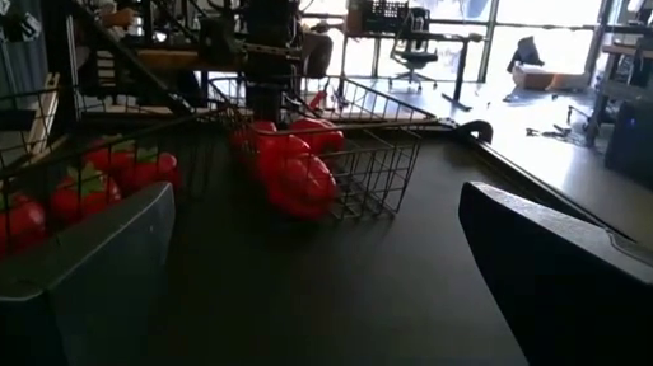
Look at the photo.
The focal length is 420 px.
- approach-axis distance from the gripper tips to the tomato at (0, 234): 0.20 meters
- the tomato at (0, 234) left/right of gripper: left
